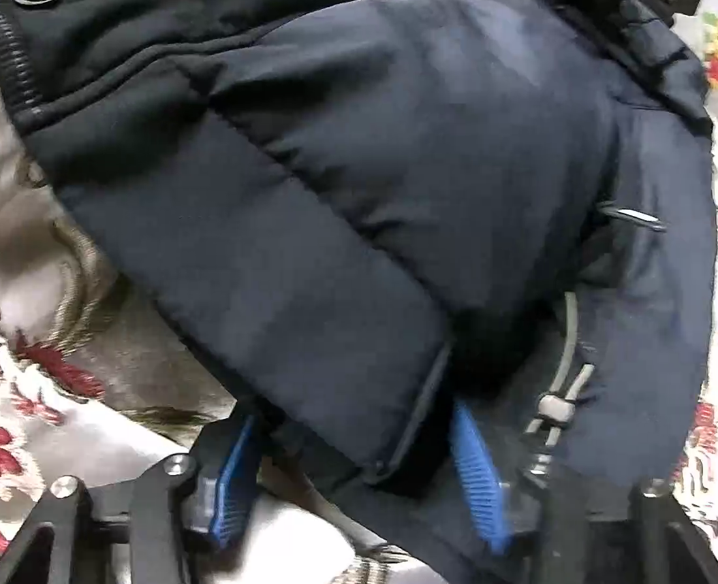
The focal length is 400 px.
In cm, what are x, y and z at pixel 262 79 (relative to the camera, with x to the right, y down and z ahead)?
(-2.2, -4.9, 8.2)

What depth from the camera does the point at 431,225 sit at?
0.094 metres

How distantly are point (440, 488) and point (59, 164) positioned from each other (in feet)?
0.416

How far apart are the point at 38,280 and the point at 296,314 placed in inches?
2.83

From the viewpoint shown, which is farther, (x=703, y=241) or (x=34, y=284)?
(x=703, y=241)

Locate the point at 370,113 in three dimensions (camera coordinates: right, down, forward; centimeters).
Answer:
(0.3, -4.3, 9.1)

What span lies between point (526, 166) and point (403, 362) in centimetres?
6.8

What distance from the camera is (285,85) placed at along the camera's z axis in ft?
0.279

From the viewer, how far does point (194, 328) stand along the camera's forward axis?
0.075 m

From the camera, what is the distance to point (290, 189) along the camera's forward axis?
0.283ft

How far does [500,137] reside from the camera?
10.3 cm

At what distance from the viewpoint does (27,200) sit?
0.260ft

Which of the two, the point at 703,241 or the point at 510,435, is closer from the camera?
the point at 510,435

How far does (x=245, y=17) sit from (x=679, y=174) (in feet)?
0.857

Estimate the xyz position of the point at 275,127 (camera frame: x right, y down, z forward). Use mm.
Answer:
(-19, -38, 86)

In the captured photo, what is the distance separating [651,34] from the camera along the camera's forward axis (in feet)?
0.666

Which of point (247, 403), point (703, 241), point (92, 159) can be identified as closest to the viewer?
point (92, 159)

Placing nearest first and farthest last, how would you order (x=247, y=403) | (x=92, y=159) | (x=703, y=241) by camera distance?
(x=92, y=159)
(x=247, y=403)
(x=703, y=241)

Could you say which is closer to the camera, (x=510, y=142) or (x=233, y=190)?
(x=233, y=190)

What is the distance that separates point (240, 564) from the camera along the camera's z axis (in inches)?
2.99

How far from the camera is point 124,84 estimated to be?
0.230 feet

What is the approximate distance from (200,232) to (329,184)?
0.100ft

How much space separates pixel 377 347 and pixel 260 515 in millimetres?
54
